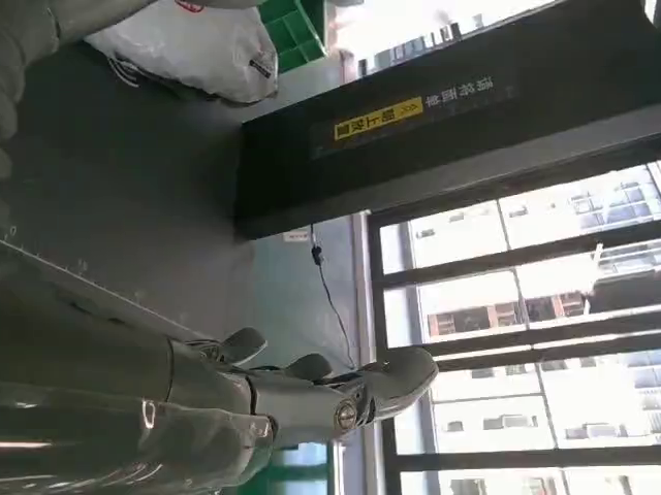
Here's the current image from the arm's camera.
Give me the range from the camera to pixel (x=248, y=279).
Approx. 0.48 m.
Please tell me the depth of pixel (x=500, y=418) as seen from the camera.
Approx. 2.76 m.
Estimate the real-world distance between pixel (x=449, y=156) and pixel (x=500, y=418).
Approx. 2.79 m.
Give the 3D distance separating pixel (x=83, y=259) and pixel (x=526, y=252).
Approx. 3.22 m.
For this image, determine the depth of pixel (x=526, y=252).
Approx. 3.13 m.
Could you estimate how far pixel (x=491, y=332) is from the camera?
Approx. 3.01 m.
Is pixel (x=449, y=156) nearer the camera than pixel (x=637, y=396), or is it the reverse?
Pixel (x=449, y=156).
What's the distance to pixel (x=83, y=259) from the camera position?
Approx. 0.28 m.
